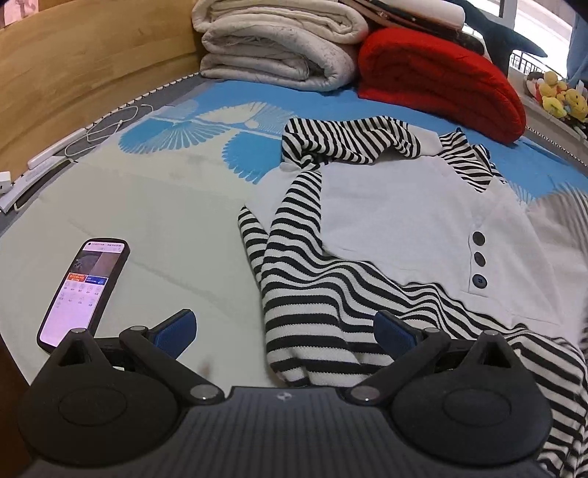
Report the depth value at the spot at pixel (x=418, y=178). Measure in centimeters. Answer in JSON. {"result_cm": 39.8}
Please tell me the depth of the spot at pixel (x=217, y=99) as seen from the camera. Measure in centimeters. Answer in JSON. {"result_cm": 67.4}
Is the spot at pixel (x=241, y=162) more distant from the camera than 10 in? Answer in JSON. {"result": true}
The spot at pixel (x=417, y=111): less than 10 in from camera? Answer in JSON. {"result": false}
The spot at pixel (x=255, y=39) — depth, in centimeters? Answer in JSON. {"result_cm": 70.2}
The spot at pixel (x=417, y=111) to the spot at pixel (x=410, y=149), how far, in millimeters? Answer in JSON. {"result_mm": 384}
